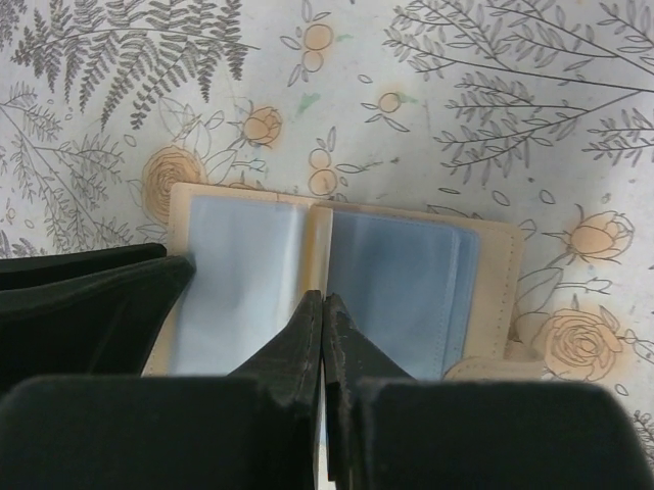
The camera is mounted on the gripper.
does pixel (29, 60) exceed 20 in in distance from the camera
no
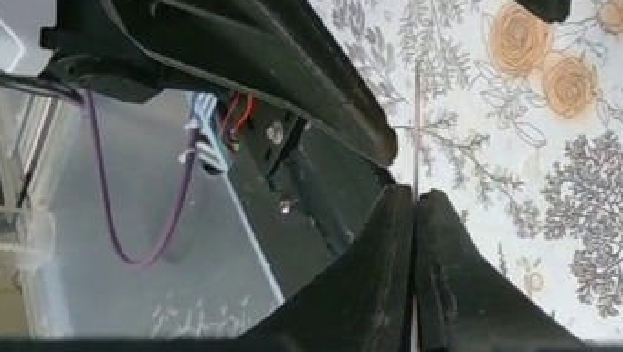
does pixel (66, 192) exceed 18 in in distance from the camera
yes
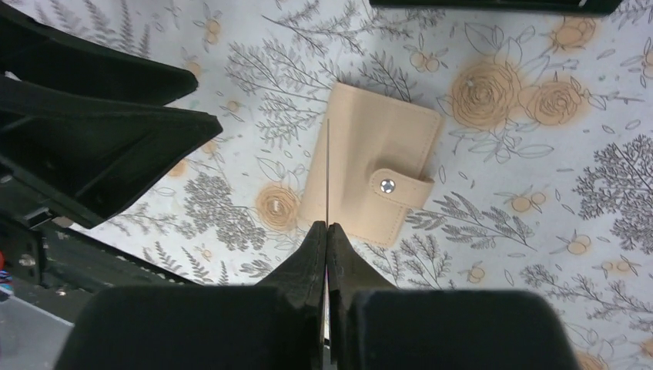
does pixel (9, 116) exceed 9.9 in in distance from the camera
no
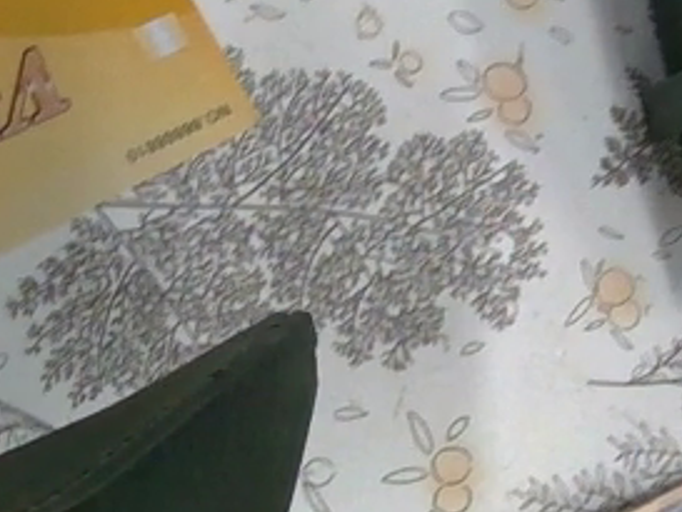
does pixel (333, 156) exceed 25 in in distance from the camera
no
